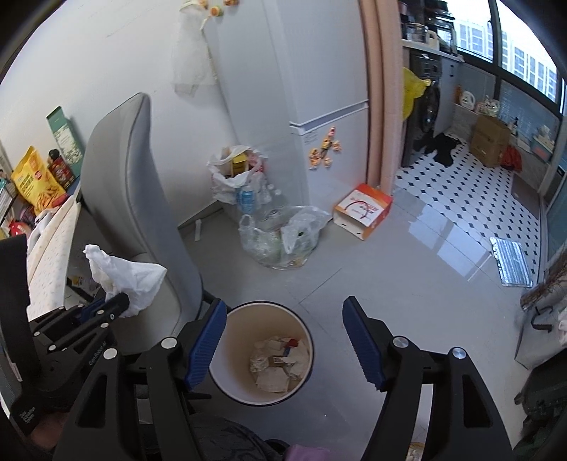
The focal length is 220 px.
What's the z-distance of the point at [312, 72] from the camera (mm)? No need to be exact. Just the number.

557

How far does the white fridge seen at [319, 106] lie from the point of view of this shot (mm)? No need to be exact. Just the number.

667

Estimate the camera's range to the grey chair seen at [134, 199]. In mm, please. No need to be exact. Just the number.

297

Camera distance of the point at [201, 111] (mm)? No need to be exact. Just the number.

912

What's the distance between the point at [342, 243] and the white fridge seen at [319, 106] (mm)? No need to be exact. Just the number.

655

